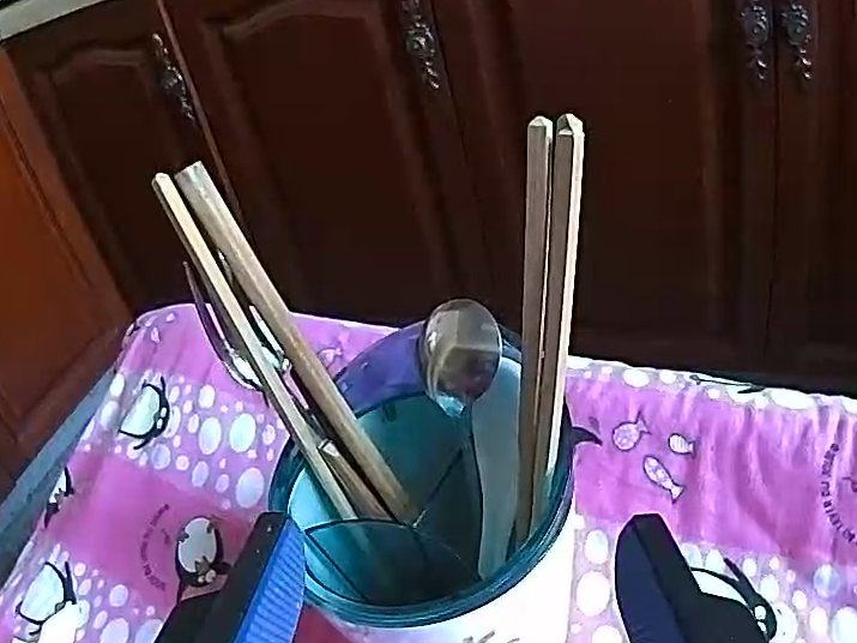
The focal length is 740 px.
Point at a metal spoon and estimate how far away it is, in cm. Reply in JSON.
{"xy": [457, 335], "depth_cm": 29.7}
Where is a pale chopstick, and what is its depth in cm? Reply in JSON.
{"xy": [198, 184], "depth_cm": 25.6}
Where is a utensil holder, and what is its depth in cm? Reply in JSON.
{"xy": [457, 638], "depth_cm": 24.4}
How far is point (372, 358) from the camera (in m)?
0.313
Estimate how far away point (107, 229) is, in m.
1.285
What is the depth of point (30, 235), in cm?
117.4
